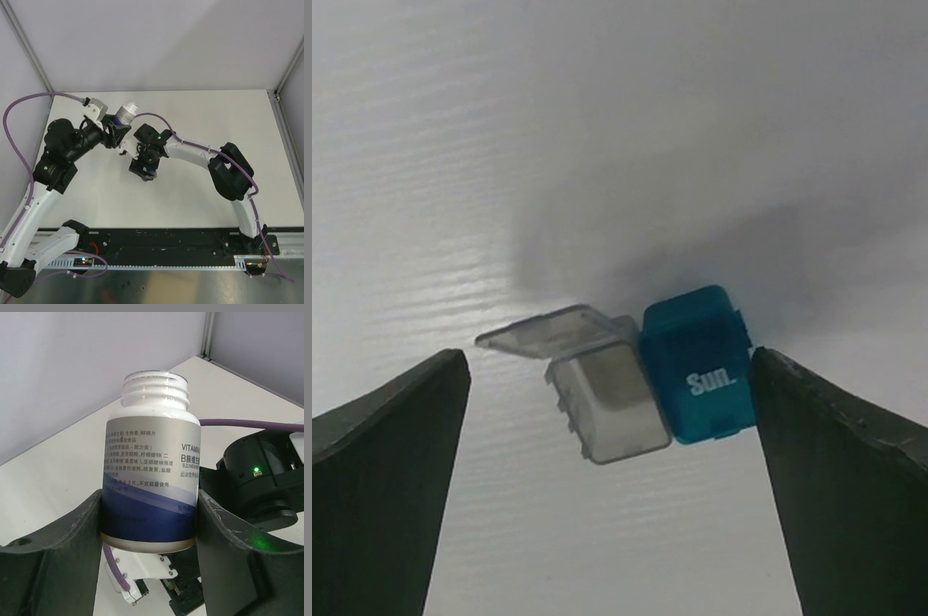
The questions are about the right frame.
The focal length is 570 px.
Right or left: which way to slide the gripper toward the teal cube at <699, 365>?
Looks like right.

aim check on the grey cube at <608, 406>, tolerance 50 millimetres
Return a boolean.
True

